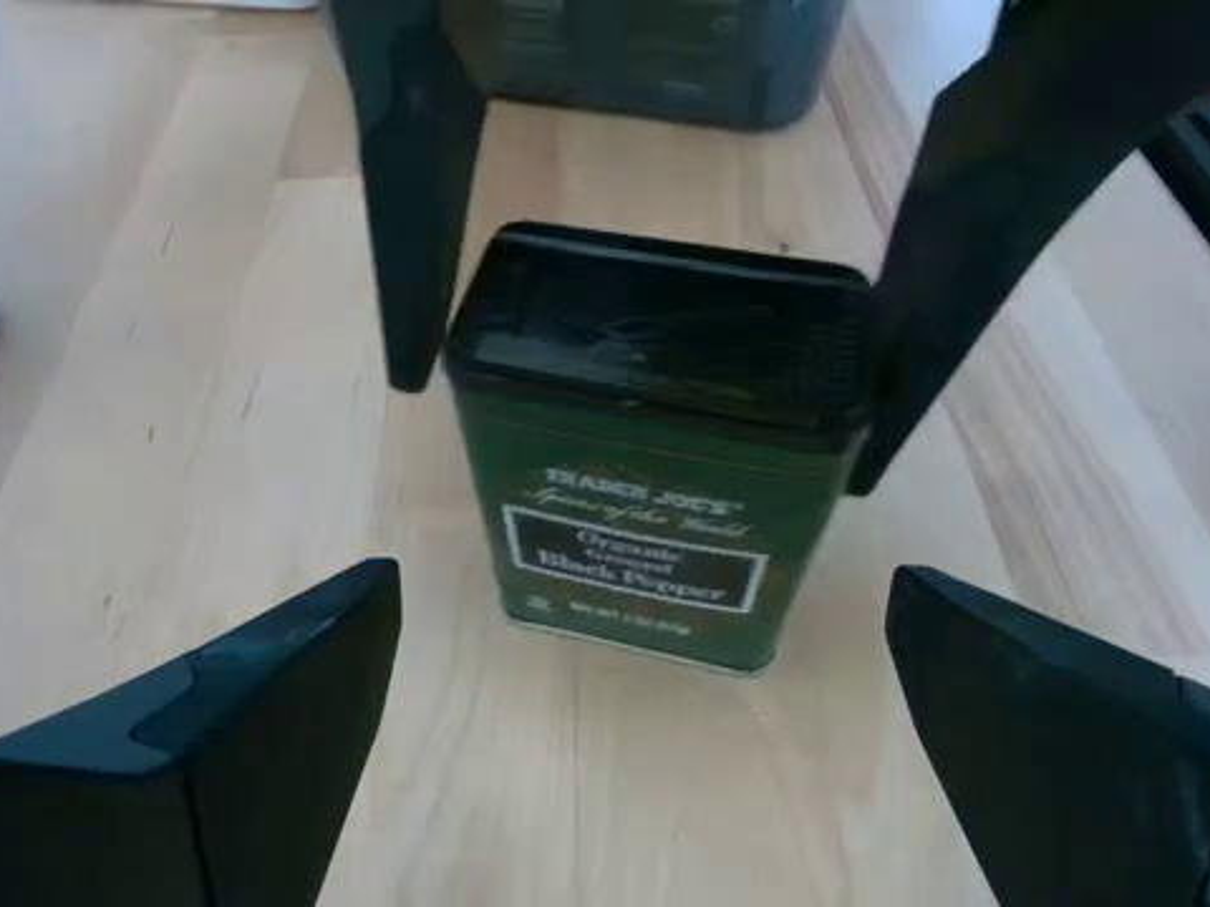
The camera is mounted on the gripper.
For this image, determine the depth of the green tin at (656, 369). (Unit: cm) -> 10.8 centimetres
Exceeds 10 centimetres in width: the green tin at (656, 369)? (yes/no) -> no
